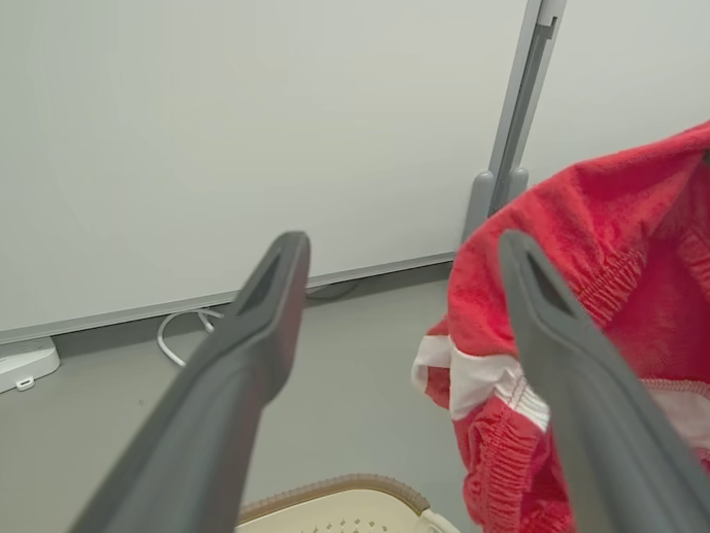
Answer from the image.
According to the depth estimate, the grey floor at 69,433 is 667 mm from the camera.
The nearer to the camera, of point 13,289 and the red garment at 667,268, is the red garment at 667,268.
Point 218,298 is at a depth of 779 mm.
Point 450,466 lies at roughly 650 mm from the camera.
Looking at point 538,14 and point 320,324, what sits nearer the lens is point 538,14.
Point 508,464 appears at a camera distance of 192 mm.
